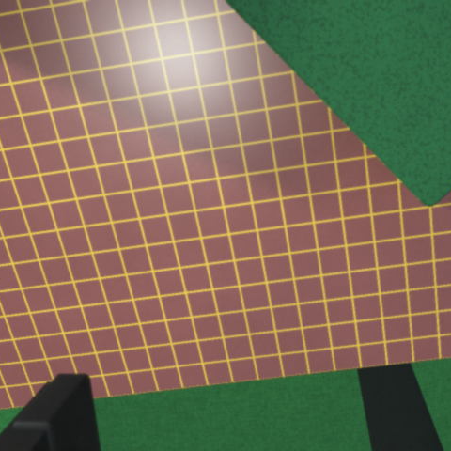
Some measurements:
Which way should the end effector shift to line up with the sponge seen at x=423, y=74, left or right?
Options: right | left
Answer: right
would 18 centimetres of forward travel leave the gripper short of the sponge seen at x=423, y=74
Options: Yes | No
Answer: No
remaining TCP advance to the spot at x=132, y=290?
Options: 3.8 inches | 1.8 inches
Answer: 3.8 inches
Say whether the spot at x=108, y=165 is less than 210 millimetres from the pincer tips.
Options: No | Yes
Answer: Yes
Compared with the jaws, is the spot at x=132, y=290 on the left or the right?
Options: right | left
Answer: left
